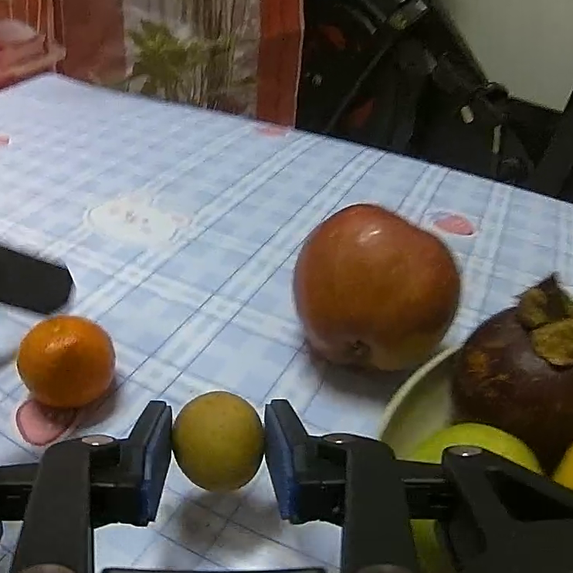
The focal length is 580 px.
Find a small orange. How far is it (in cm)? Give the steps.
Position in the image: (65, 361)
Endpoints: (66, 316), (66, 408)
Size in pixels = 408 − 316 = 92 px
Physical size ≈ 3.3 cm
Distance from the camera = focal length × physical size ÷ size in pixels = 580 × 3.3 ÷ 92 = 20.8 cm
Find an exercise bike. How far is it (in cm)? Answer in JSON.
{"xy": [391, 74], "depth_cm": 110.7}
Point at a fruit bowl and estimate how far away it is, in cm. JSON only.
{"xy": [421, 405], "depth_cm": 18.0}
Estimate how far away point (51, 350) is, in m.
0.20
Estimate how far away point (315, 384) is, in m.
0.22
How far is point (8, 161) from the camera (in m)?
0.41
